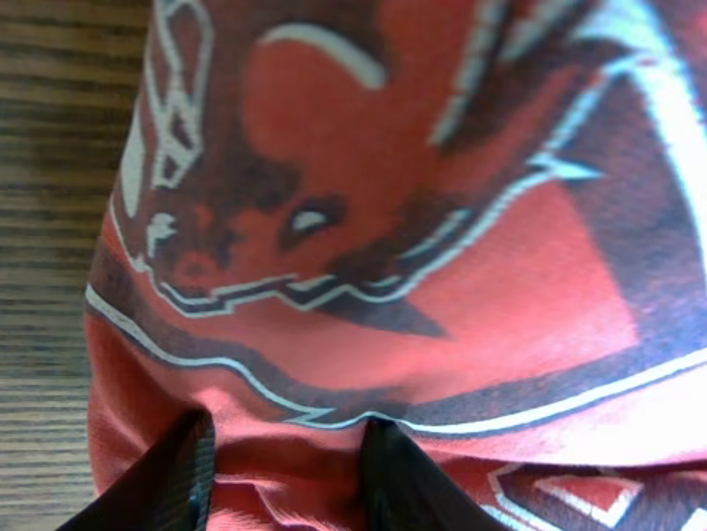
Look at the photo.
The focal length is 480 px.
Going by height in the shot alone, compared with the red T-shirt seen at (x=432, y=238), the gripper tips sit lower.
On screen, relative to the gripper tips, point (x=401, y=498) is lower.
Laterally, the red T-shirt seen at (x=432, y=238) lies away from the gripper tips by 2.4 cm right.
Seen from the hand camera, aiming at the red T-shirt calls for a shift up.
